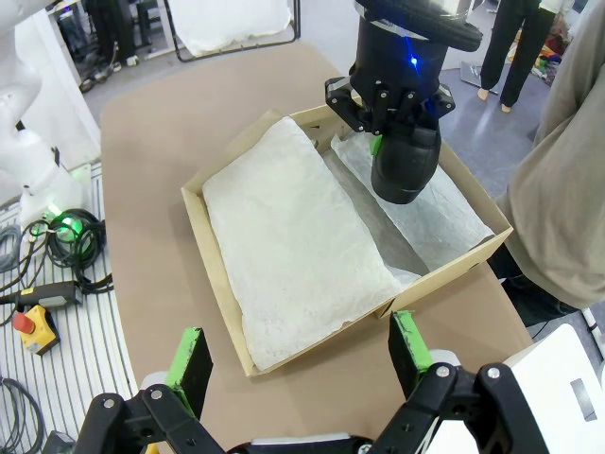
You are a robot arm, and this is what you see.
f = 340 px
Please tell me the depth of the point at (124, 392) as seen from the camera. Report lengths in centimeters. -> around 53.9 cm
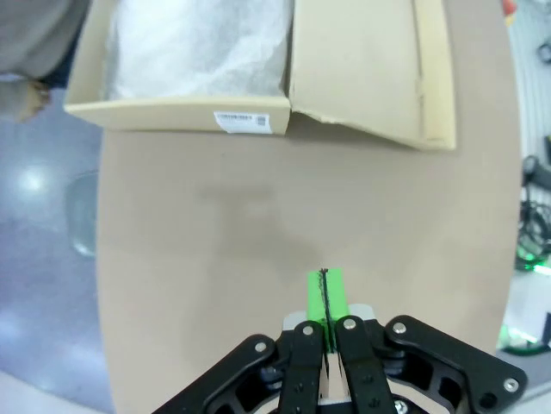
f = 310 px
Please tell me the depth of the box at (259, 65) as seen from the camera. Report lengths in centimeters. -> around 27.6 cm
